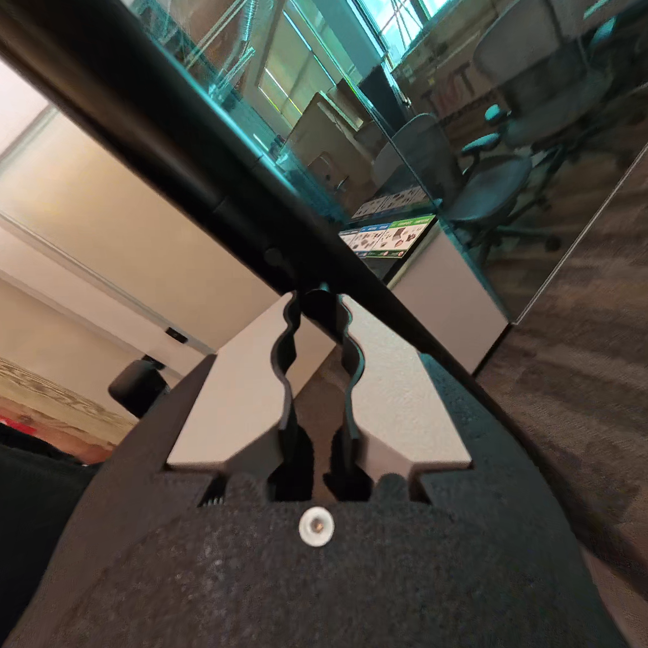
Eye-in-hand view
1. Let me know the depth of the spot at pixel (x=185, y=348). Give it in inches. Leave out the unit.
82.6
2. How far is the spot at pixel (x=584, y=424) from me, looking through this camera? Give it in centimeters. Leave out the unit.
104.4
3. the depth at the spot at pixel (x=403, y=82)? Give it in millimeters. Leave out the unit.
3512
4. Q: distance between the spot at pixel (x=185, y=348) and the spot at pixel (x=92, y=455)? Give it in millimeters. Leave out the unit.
1365
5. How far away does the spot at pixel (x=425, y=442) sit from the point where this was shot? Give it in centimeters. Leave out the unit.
6.7
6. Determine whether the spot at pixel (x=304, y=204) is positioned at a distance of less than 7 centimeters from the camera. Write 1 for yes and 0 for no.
0
